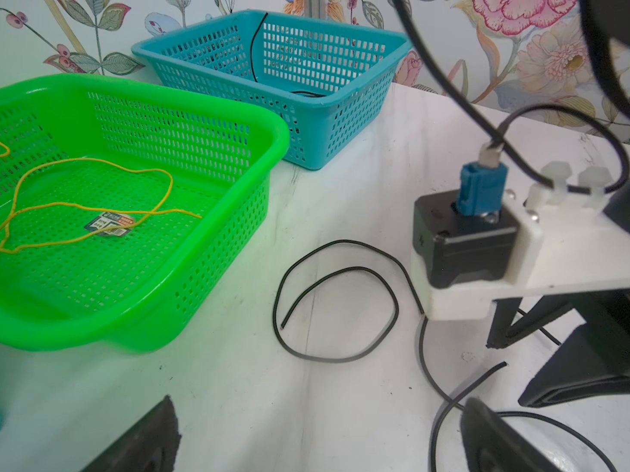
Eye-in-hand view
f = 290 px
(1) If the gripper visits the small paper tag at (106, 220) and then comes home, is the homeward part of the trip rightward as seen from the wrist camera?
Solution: yes
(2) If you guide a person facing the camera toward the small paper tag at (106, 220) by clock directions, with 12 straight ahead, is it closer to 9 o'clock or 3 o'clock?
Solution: 3 o'clock
